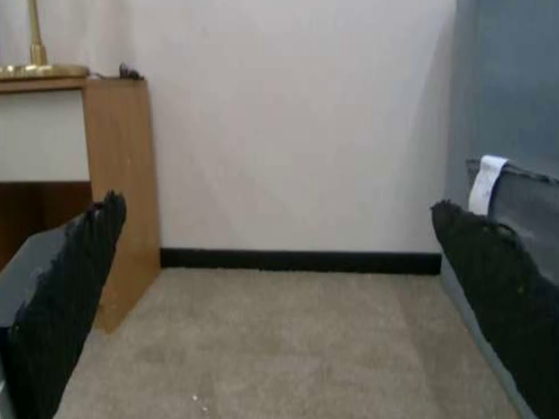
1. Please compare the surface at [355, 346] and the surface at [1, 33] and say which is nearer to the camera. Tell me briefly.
The closer one is the surface at [355, 346].
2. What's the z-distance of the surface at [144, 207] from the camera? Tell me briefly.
About 101.2 centimeters from the camera.
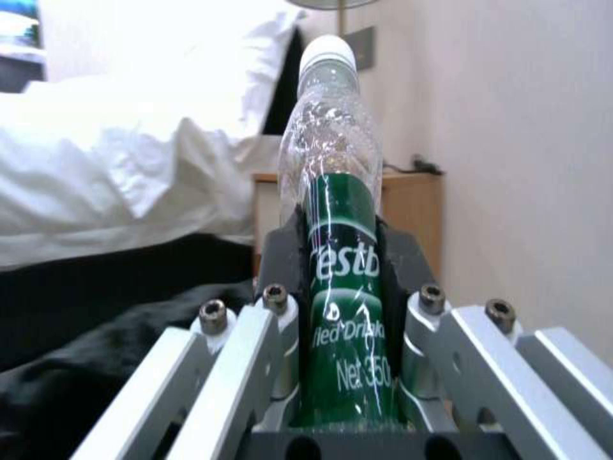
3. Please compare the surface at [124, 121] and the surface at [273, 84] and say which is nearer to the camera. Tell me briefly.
The closer one is the surface at [124, 121].
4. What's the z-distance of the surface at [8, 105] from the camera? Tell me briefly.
About 51.8 centimeters from the camera.
